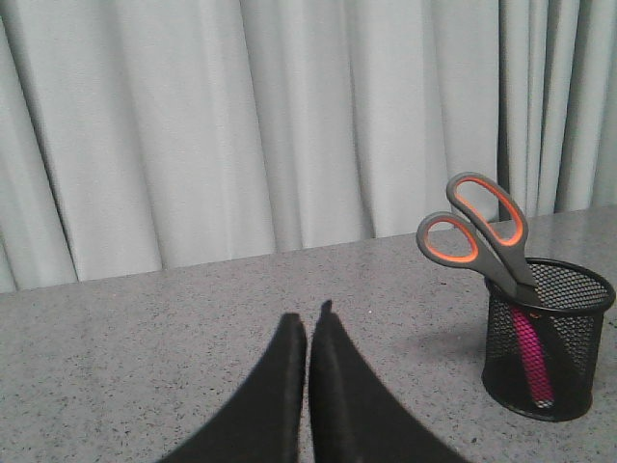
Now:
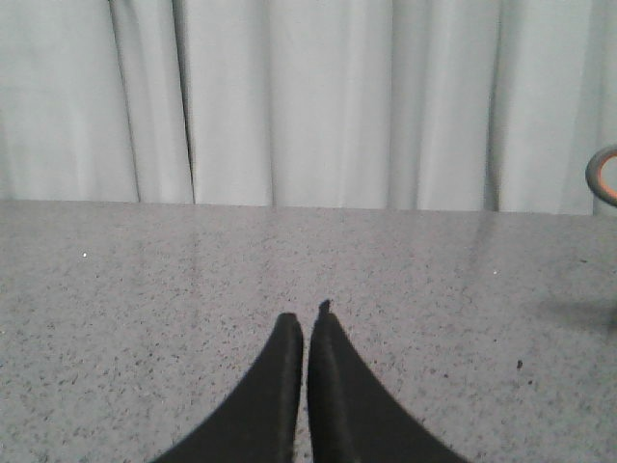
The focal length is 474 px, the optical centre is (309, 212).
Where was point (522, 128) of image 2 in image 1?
[382, 164]
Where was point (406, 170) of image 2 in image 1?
[287, 213]
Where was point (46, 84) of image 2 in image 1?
out of view
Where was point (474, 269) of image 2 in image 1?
[353, 311]
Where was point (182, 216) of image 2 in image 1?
[67, 300]
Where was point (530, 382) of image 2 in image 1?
hidden
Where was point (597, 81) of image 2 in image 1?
[437, 116]
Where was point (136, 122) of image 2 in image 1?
[0, 211]
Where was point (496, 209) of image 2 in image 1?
[372, 235]
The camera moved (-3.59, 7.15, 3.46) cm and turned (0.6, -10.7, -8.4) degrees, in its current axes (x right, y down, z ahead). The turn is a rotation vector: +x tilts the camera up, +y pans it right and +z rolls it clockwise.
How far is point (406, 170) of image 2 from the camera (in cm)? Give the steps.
Same point in image 1: (287, 213)
Lens distortion: small
With the camera's turn undone = (287, 213) rotated by (-0.6, 10.7, 8.4) degrees = (375, 221)
Shift in y = 221 - 170 = 51 px
Pixels from centre = 221 - 212 = 9 px
Depth = (focal length * move down - pixels from centre * move ahead) / shift = (474 * 7.15 - 9 * 3.46) / 51 = (3389.1 - 31.14) / 51 = 3357.96 / 51 = 65.8 cm
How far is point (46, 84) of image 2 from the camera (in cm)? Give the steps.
Same point in image 1: out of view, so can't triangulate
Depth by eye: about 57.5 cm
